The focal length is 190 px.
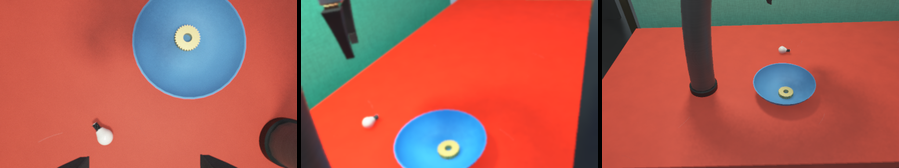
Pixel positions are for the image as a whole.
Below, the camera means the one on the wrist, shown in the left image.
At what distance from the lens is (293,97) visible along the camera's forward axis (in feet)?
1.216

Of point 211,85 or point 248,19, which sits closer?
point 211,85

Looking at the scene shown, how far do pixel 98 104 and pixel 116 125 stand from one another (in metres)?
0.051

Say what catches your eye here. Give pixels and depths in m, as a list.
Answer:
- bulb (103, 134): 0.329 m
- gear (189, 32): 0.349 m
- bowl (197, 63): 0.360 m

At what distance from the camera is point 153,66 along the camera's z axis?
0.345m

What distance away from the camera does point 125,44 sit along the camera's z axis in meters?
0.359

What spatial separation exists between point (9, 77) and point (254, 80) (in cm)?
45.5

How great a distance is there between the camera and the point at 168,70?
1.168ft

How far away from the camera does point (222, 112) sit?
1.195 ft

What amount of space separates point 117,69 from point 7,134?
0.754ft

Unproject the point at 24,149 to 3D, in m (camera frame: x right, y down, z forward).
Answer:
(-0.224, 0.118, 0.348)

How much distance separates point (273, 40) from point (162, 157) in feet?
1.013

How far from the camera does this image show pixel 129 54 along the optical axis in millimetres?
359

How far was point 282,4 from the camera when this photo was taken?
0.373 m

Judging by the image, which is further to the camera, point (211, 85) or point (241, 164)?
point (241, 164)

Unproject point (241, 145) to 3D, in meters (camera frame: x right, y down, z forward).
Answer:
(0.176, 0.117, 0.364)

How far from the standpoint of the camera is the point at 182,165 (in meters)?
0.359
